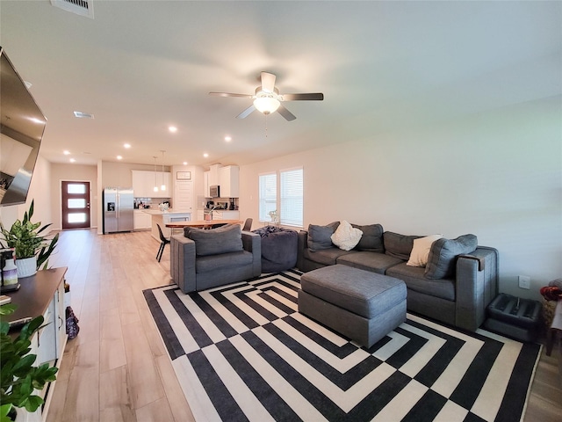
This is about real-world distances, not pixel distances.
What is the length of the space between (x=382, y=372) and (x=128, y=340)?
2231mm

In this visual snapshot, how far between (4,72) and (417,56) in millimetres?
3010

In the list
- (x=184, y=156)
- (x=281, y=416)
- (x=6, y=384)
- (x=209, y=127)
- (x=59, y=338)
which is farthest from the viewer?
(x=184, y=156)

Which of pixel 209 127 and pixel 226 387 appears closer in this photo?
pixel 226 387

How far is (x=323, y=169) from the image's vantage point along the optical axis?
16.6ft

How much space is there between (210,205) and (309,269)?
20.9ft

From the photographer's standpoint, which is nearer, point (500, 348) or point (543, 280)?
point (500, 348)

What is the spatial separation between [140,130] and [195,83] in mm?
2511

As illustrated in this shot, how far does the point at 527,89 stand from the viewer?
251cm

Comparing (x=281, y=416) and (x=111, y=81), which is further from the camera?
(x=111, y=81)

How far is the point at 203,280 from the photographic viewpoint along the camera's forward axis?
3.30 meters

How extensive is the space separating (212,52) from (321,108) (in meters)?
1.75

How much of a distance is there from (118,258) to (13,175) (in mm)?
3696

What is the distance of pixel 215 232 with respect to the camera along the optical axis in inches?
139

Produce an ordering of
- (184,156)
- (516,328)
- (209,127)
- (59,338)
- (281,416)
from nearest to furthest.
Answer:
(281,416)
(59,338)
(516,328)
(209,127)
(184,156)

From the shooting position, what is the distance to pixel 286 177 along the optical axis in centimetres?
610

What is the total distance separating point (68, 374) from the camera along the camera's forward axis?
176 cm

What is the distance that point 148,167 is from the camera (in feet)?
30.1

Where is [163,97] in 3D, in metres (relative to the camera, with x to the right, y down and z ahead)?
(-1.49, -1.45, 3.00)

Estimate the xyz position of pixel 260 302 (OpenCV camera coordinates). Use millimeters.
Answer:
(-259, 1153, 2957)

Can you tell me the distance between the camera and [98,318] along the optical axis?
2555 mm

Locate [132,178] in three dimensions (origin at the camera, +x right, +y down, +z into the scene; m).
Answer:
(-5.52, -1.19, 8.73)

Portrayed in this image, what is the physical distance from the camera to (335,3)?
157 centimetres
